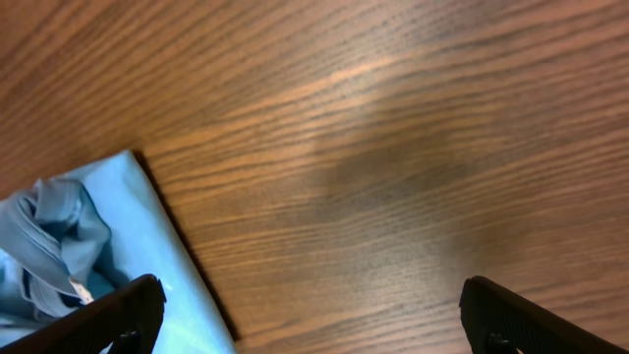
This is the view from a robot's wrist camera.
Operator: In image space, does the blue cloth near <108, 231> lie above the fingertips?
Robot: Yes.
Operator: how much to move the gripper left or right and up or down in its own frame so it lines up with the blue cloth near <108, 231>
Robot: It's 0.155 m left and 0.067 m down.
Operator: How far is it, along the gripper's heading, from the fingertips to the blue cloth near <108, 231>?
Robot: Looks like 0.127 m.
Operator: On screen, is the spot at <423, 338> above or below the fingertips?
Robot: The spot at <423, 338> appears below the fingertips in the photo.
